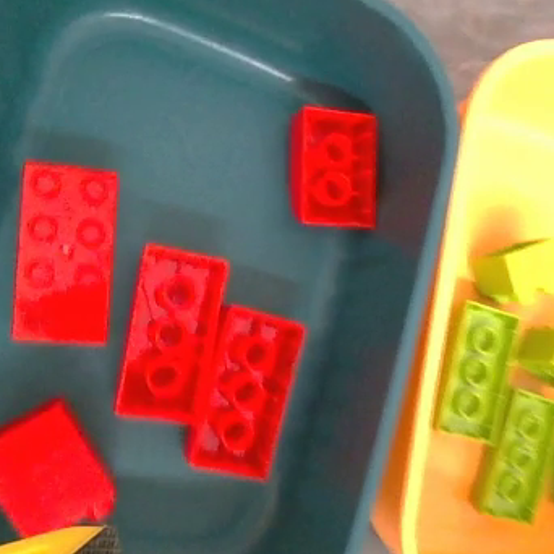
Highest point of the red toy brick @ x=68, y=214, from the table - 24 millimetres.
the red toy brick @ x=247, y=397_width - 30 millimetres.
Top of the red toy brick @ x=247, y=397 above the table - 28 millimetres.
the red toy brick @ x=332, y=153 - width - 35 millimetres.
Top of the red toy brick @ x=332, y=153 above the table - 28 millimetres.
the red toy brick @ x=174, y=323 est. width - 31 millimetres.
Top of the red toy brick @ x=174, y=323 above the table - 27 millimetres.
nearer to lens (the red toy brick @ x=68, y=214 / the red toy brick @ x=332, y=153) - The red toy brick @ x=68, y=214.
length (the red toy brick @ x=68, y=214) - 62 millimetres.
